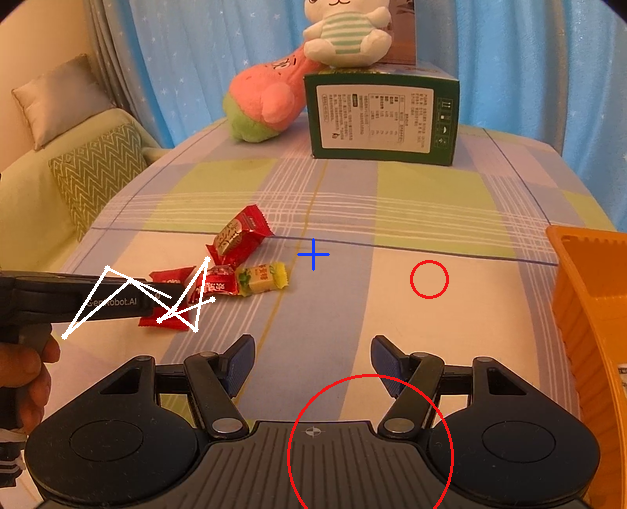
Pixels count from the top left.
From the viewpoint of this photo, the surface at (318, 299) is 9.4 inches away.
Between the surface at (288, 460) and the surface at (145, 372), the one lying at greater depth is the surface at (145, 372).
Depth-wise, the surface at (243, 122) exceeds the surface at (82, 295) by 12.6 inches.
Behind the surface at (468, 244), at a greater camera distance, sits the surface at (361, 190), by 3.0 inches.
